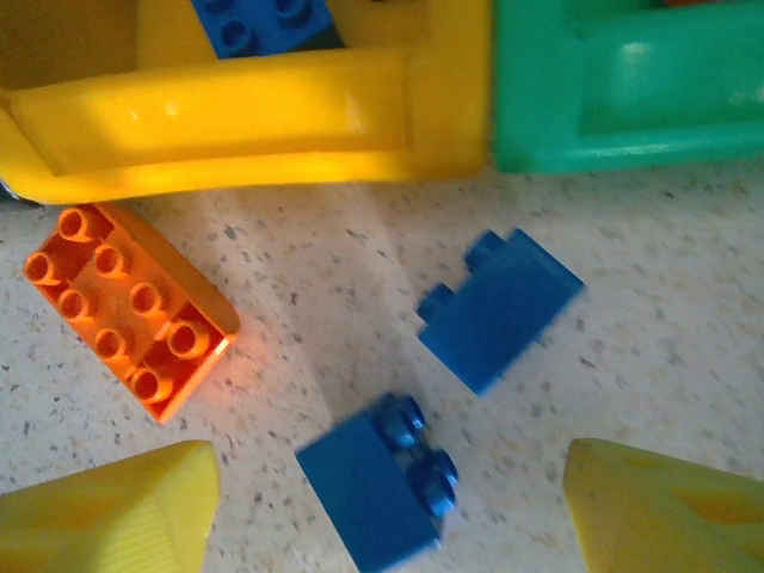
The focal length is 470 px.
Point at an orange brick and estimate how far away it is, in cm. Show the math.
Position in the image: (133, 313)
Edges: (57, 225), (206, 374)
Apparent size = sqrt((206 - 57)^2 + (374 - 225)^2) = 211 px
Real size: about 5.9 cm
Distance from the camera = focal length * real size / apparent size = 470 * 5.9 / 211 = 13.1 cm
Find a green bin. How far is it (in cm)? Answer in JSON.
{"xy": [621, 84], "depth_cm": 8.2}
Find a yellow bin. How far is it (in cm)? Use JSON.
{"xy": [251, 119], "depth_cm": 9.8}
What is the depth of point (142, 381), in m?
0.124
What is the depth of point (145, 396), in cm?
12.3
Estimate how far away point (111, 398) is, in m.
0.149
